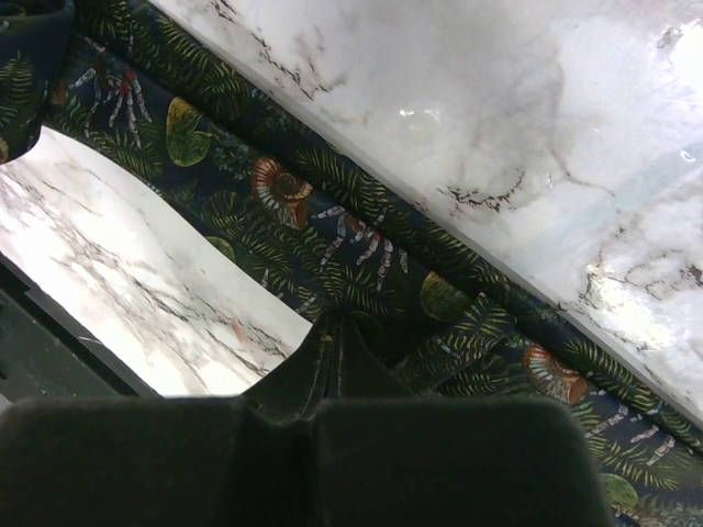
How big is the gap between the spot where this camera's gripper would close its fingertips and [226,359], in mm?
71

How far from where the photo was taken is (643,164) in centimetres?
9.4

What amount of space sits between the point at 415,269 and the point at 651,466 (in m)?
0.09

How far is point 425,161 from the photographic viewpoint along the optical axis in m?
0.11

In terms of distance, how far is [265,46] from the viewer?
0.12m

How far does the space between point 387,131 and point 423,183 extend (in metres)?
0.02

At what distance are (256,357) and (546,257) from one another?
123 mm

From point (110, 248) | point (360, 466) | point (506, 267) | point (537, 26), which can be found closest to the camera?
point (360, 466)

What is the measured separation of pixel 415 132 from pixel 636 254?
6.2 centimetres

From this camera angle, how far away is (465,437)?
0.03 meters

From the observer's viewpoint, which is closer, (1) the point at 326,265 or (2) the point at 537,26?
(2) the point at 537,26

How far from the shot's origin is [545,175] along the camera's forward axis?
10.4 centimetres

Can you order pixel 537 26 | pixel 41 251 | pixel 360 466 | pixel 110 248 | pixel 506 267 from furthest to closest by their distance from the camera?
1. pixel 41 251
2. pixel 110 248
3. pixel 506 267
4. pixel 537 26
5. pixel 360 466

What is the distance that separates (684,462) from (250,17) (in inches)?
6.74

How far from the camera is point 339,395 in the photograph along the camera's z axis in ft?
0.26

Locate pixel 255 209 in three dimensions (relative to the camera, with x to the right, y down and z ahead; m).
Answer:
(-0.030, -0.017, 0.129)

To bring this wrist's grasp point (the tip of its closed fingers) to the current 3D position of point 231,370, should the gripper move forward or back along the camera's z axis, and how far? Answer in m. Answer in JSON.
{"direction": "forward", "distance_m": 0.047}

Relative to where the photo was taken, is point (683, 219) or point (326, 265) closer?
point (683, 219)

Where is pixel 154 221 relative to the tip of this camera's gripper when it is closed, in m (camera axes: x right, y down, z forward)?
(-0.072, -0.037, 0.018)

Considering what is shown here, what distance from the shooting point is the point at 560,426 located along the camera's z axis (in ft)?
0.11

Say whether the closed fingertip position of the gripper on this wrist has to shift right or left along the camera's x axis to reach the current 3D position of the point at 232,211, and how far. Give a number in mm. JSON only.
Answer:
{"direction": "left", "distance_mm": 32}

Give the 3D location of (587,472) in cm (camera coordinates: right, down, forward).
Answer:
(1.6, 1.5, 3.0)

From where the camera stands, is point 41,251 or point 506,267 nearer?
point 506,267

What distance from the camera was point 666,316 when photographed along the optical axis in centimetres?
10.9

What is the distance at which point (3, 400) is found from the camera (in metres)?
0.33

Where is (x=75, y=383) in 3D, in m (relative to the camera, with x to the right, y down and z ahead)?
(-0.178, 0.075, 0.272)

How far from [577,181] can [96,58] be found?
138mm
